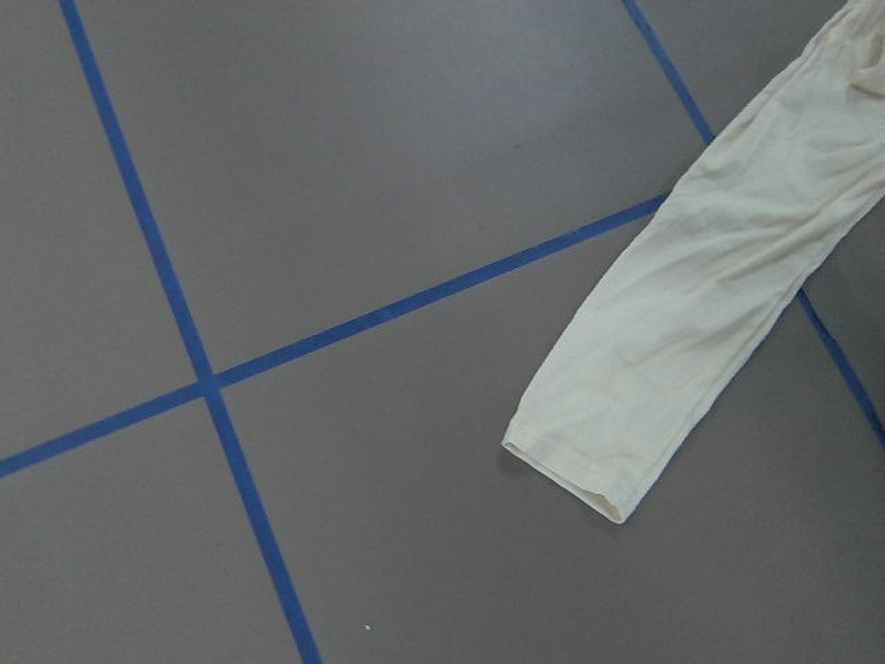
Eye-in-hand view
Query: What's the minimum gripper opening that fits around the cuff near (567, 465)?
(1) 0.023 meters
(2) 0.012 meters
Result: (1)
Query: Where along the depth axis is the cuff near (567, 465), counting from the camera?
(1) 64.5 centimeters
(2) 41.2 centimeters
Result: (2)
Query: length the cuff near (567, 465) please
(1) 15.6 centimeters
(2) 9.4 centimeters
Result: (2)
